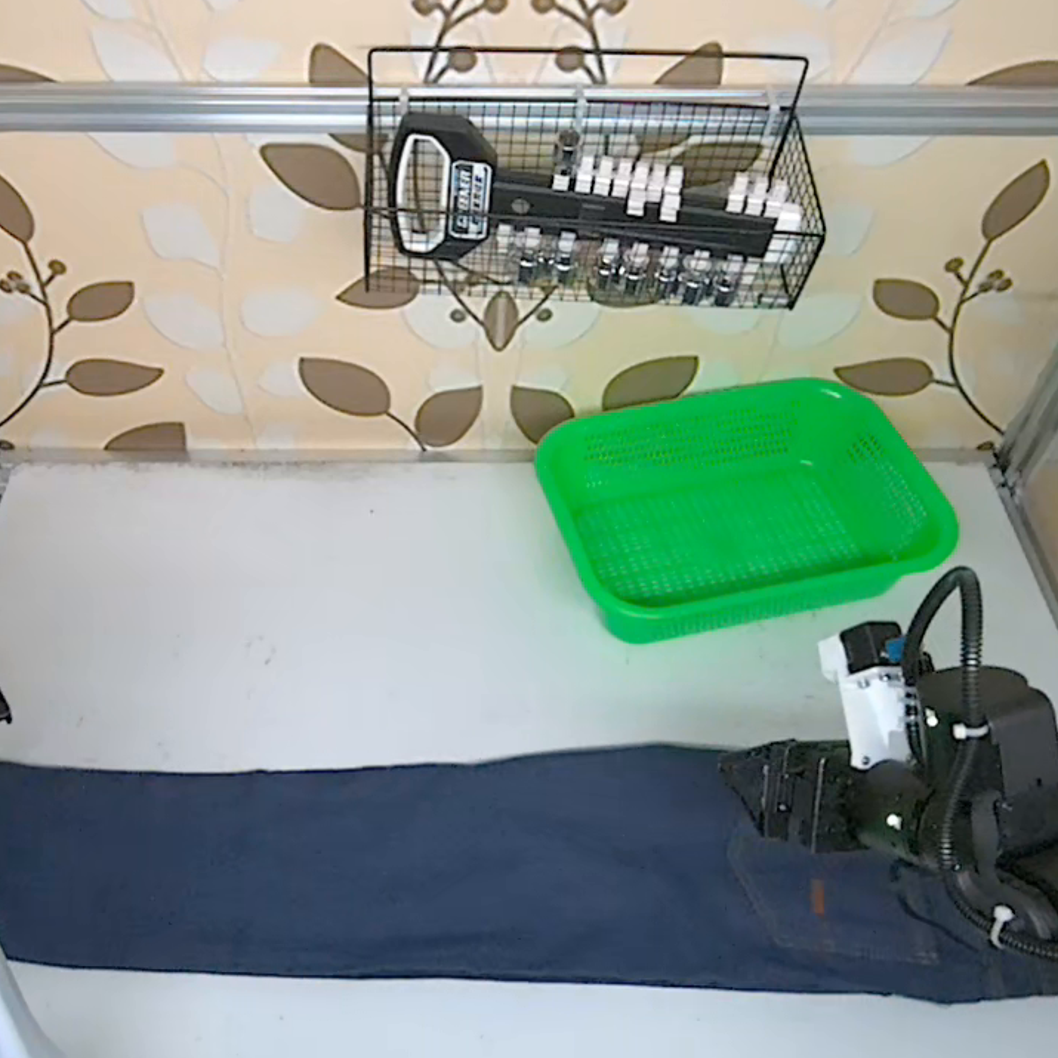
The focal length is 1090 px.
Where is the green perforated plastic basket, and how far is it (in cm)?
(688, 512), 117.4 cm
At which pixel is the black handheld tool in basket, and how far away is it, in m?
(447, 197), 0.867 m
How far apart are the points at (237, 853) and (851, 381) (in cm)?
81.4
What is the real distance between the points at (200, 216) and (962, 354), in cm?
80.0
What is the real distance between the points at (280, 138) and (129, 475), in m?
0.422
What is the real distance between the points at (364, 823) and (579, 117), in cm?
63.1
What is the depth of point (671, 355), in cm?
116.5
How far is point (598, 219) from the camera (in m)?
0.863
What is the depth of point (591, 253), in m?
0.901
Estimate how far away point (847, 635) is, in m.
0.713
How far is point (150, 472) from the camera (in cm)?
121.8
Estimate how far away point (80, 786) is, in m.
0.959
